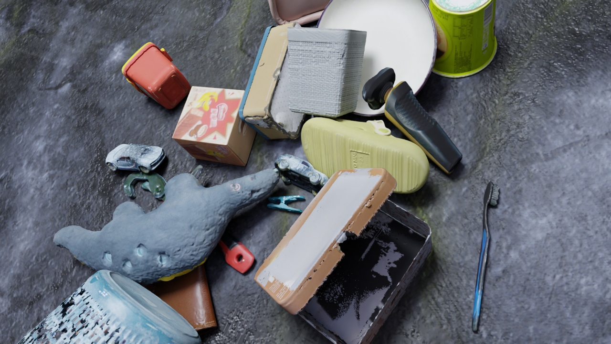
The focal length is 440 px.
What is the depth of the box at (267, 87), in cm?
67.0
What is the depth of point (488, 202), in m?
0.533
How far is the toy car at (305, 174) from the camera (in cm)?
63.0
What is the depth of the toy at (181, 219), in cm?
60.8
